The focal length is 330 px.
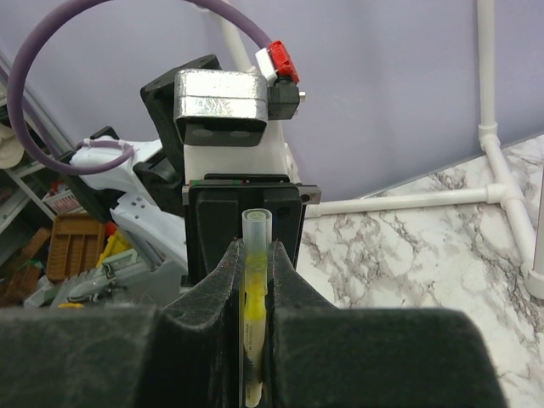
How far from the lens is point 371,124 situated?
0.66 m

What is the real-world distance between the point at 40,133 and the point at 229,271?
63.2cm

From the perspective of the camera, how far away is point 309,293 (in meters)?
0.09

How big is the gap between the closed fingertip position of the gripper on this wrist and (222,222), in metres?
0.03

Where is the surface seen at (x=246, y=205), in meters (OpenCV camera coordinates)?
(-0.016, -0.001, 0.182)

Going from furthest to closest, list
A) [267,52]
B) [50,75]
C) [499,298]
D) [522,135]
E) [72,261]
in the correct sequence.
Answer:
1. [72,261]
2. [522,135]
3. [50,75]
4. [499,298]
5. [267,52]

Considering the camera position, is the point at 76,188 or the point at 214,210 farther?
the point at 76,188

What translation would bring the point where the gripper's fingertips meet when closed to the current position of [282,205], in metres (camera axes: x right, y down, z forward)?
(0.010, -0.020, 0.025)

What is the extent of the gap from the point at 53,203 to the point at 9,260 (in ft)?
1.55

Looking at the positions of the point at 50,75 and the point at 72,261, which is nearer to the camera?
the point at 50,75

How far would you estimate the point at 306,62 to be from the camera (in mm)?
585

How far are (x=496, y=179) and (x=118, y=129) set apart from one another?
68.6cm

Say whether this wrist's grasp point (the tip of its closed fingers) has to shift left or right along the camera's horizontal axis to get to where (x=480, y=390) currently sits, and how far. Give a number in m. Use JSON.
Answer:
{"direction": "right", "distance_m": 0.024}

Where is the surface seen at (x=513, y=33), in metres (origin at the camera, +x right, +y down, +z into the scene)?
(0.435, -0.314, 0.598)

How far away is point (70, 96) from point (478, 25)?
713 millimetres

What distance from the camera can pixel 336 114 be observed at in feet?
2.12

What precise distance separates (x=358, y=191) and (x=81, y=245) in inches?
76.31

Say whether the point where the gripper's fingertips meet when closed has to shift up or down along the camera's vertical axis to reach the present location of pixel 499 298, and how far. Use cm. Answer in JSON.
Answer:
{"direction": "down", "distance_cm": 10.4}

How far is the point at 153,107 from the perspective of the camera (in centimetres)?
23.1

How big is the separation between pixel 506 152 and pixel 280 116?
2.189 feet

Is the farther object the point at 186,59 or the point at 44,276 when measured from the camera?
the point at 44,276

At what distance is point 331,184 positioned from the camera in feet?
2.42

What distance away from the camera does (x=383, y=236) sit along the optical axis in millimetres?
598

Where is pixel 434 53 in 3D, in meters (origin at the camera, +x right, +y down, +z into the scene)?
(0.288, -0.276, 0.594)

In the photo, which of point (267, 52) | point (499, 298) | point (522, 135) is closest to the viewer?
point (267, 52)

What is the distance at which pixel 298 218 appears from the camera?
0.18 meters

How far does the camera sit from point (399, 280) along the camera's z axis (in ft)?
1.70
